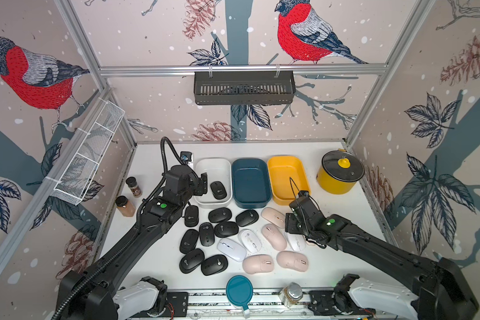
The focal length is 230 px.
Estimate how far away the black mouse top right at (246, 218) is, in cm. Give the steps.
Edge pixels: (235, 222), (258, 214)
Actual size ≈ 10.1 cm
Size in pixels = √((258 - 235)² + (222 - 214)²) = 24 px
Depth = focal length · actual size / size in pixels = 230 · 10.1 / 24 = 96.8 cm
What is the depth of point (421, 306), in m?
0.424
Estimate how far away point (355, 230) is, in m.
0.569
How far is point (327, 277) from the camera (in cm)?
80.3
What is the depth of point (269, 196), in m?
0.943
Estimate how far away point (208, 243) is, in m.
0.867
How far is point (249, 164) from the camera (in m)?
1.064
